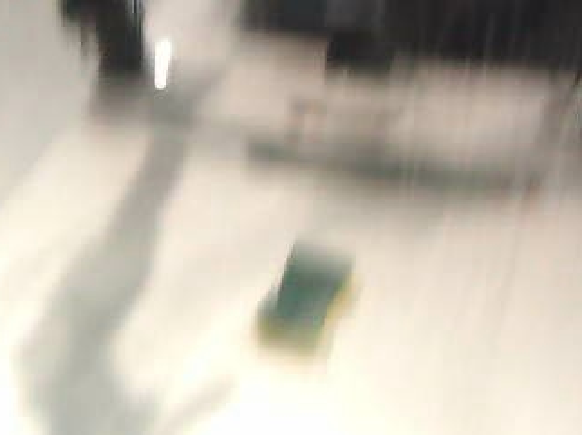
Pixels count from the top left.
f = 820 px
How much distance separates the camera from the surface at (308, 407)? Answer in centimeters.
74.7 cm
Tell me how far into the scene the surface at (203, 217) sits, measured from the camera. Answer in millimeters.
946 mm
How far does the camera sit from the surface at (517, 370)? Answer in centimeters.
75.5 cm
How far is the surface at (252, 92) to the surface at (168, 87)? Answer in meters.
0.117 m
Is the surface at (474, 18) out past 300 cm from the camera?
no
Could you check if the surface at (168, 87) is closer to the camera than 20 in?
no
